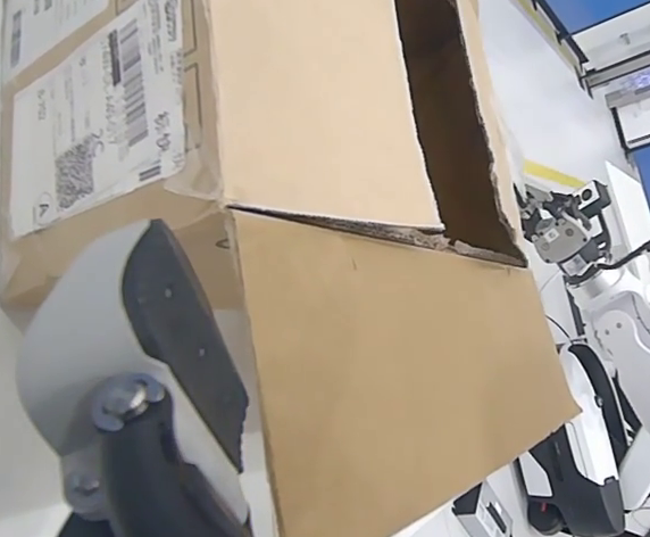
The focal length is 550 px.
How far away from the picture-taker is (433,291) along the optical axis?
283 millimetres

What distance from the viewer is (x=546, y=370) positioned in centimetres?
36.0

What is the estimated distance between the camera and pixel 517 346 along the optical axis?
340 millimetres

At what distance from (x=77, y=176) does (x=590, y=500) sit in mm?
2001

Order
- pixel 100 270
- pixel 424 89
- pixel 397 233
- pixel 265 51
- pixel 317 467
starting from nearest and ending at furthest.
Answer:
pixel 100 270 → pixel 317 467 → pixel 265 51 → pixel 397 233 → pixel 424 89

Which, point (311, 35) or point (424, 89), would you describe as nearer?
point (311, 35)

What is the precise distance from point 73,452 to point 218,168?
123 millimetres

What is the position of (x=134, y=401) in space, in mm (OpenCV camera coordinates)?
(-26, 19, 84)

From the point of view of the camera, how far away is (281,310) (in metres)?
0.196

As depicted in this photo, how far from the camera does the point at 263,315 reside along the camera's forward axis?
189 mm

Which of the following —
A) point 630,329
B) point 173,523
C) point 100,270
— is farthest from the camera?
point 630,329

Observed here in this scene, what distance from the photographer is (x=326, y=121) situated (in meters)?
0.241

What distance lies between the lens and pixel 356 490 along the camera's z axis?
196 millimetres

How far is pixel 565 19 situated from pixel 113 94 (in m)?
4.981

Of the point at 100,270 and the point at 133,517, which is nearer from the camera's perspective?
the point at 133,517

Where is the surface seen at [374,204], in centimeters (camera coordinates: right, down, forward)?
(2.3, -2.9, 24.7)

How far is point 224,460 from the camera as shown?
0.312ft

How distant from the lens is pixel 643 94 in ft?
16.957

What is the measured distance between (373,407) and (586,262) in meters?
0.527

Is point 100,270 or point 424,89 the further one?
point 424,89

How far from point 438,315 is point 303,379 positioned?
106mm

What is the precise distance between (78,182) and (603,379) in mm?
2253

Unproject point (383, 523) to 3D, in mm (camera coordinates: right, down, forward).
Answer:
(21, 93, 200)
